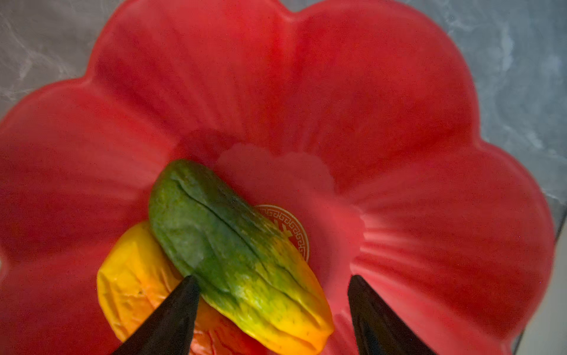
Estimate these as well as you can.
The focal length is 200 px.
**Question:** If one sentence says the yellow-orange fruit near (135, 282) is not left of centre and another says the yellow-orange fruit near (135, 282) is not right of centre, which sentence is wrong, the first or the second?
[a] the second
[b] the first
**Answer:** [b] the first

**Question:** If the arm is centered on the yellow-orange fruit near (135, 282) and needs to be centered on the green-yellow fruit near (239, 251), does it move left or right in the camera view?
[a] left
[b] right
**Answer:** [b] right

